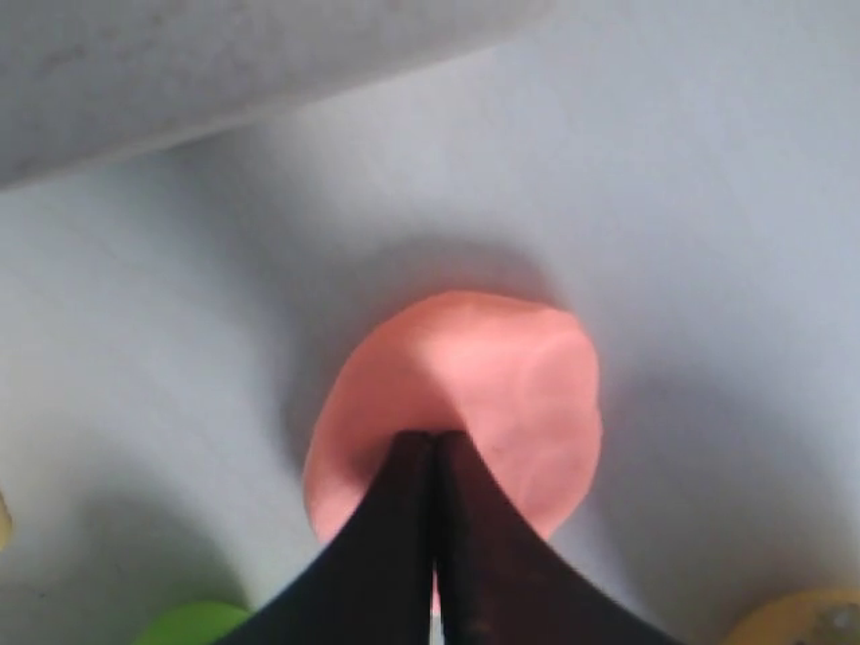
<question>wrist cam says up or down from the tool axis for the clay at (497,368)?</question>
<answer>up</answer>
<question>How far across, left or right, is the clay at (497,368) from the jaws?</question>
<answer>0.011 m to the right</answer>
